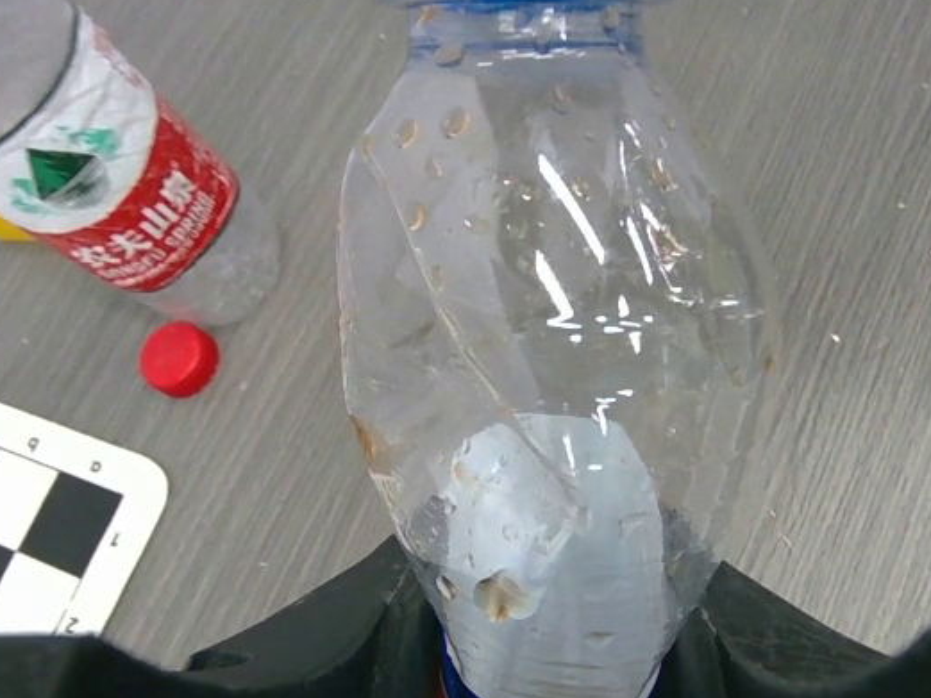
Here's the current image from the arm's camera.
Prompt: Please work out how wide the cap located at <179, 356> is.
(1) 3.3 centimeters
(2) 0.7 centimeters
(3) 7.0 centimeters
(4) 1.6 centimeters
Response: (1) 3.3 centimeters

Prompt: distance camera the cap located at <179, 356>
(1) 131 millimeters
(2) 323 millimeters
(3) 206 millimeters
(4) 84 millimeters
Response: (2) 323 millimeters

